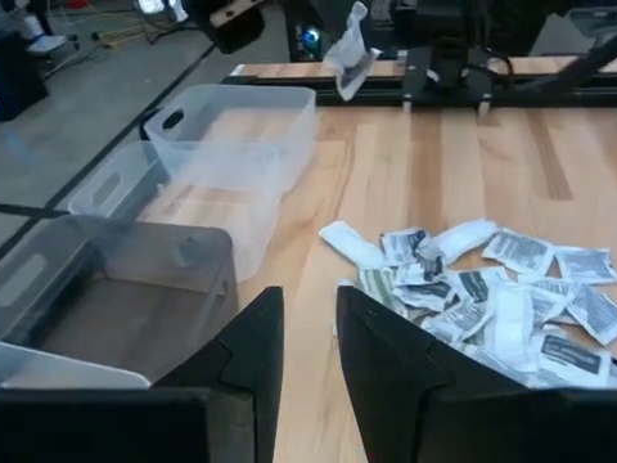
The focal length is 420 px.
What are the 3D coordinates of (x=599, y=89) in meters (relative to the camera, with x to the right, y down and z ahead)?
(0.405, -0.198, 0.613)

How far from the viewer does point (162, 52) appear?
383.4 cm

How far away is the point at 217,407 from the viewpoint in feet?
0.117

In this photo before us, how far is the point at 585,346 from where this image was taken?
336 millimetres

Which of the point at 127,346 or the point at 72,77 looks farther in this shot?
the point at 72,77

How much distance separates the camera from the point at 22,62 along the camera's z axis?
3.054 meters

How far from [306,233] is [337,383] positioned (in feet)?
0.603

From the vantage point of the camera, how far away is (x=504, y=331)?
1.132 feet

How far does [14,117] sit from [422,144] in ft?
11.657

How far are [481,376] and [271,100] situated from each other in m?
0.598

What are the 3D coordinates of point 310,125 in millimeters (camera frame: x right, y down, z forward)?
(1, -140, 555)

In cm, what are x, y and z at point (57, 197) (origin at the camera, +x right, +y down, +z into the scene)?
(-136.2, -18.5, 214.1)

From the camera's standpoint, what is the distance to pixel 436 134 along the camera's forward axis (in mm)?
602

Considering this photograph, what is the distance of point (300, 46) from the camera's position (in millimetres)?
2472

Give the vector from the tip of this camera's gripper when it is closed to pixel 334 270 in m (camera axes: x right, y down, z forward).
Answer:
(0.025, 0.020, 0.314)

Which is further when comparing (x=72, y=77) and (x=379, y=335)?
(x=72, y=77)

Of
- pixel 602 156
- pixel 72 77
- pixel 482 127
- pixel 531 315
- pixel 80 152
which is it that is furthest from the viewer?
pixel 72 77

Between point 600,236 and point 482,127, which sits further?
point 482,127

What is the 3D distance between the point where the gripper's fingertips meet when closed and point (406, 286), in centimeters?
29.7

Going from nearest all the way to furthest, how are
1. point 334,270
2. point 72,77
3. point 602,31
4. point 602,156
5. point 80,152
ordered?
point 334,270 → point 602,156 → point 602,31 → point 80,152 → point 72,77

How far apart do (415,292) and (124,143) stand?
2.549 metres

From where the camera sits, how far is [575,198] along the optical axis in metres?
0.475

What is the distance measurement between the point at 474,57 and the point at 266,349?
0.694 meters

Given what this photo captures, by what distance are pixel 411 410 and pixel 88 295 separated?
43.4 centimetres

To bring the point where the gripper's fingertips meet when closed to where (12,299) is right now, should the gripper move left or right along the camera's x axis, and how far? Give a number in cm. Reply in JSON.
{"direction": "left", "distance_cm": 26.6}

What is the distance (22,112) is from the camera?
10.119 ft

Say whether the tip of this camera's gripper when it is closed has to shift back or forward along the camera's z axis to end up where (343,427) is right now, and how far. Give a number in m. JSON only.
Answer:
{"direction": "forward", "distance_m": 0.196}
